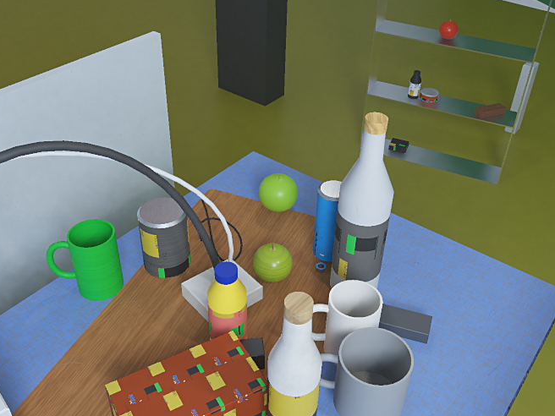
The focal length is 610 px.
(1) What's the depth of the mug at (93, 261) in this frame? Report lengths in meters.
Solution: 0.885
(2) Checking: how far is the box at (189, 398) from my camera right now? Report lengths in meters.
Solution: 0.721
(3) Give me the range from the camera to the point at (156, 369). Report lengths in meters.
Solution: 0.753
